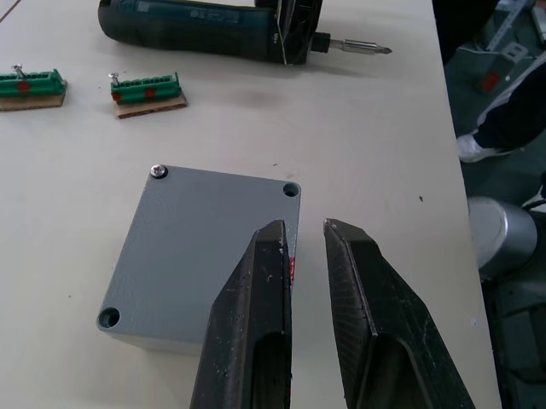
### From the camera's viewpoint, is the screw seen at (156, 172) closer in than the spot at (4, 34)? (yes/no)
Yes.

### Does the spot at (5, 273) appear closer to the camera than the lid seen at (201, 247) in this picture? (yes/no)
No.

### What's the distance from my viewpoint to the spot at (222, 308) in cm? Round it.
7

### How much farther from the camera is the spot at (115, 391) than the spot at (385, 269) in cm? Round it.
9

